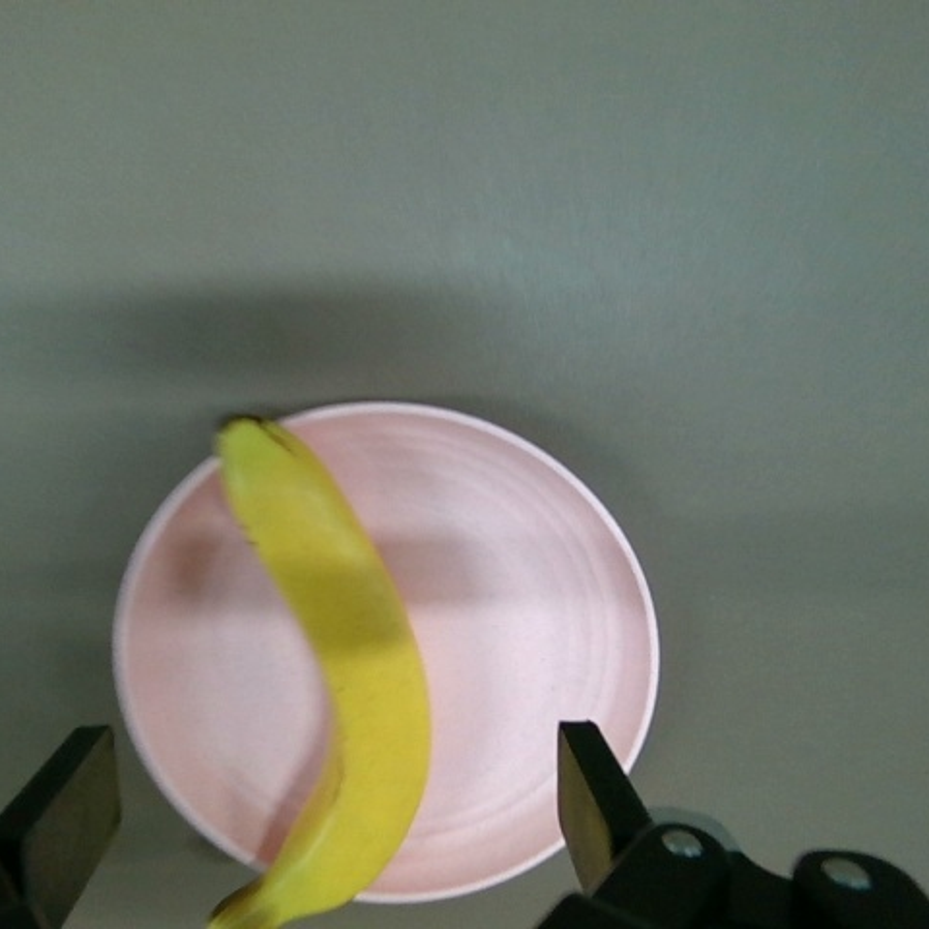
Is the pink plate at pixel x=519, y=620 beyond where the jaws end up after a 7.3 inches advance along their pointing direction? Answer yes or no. no
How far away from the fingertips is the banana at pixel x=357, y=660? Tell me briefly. Approximately 3.5 inches.
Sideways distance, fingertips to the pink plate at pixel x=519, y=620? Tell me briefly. About 2.4 inches to the right, I think.
